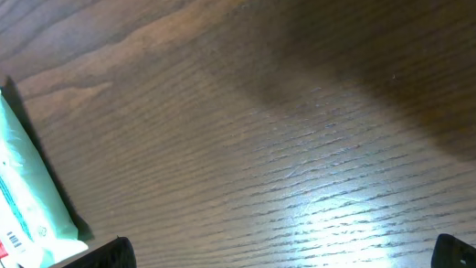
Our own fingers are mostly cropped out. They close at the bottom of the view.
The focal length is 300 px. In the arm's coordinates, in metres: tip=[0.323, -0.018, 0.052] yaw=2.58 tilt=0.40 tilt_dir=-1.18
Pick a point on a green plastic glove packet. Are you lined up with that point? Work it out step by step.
Green plastic glove packet: at (32, 225)
Spot straight below the gripper: (320, 197)
Error right in the picture ≈ -0.208 m
Error up in the picture ≈ -0.042 m
Picture right, in the arm's axes = (cos(yaw), sin(yaw)) = (cos(2.58), sin(2.58)) = (-0.846, 0.533)
Picture up, in the arm's axes = (-sin(yaw), cos(yaw)) = (-0.533, -0.846)
Move = error right × picture right + error up × picture up = -0.208 × (-0.846, 0.533) + (-0.042) × (-0.533, -0.846) = (0.198, -0.075) m
Goal = tip + move = (0.323, -0.018) + (0.198, -0.075) = (0.521, -0.093) m
Distance to move = √(0.198² + (-0.075)²) = 0.212 m
Lined up (within 0.02 m)? 0.212 ≥ 0.02, so no
